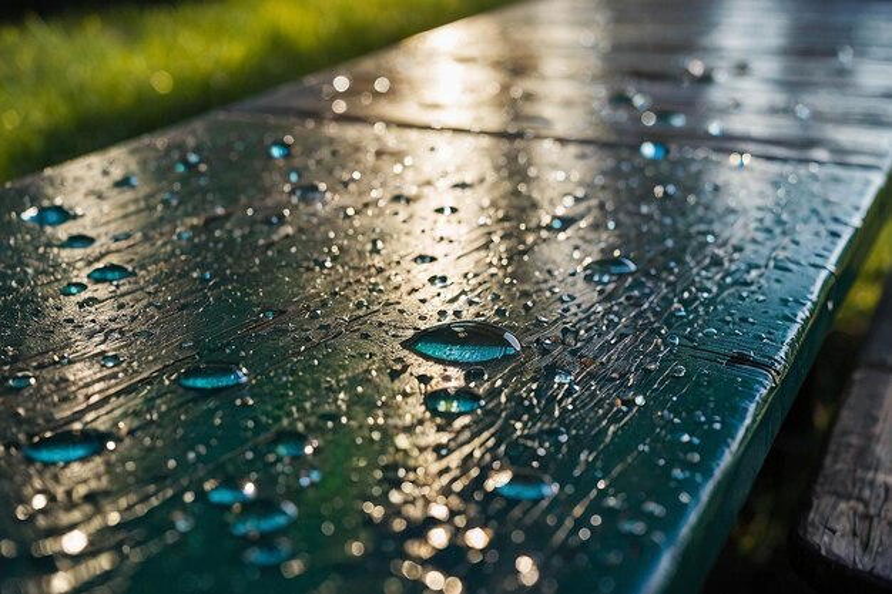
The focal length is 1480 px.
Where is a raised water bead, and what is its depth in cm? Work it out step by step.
Pixel: (463, 342)
Opposite edges: (403, 342), (519, 342)
Size in pixels = 519 - 403 = 116 px
Physical size ≈ 1.8 cm
Depth = focal length * physical size / size in pixels = 1480 * 1.8 / 116 = 23.0 cm
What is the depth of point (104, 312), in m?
0.24
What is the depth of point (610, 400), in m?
0.22
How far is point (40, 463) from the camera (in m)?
0.20
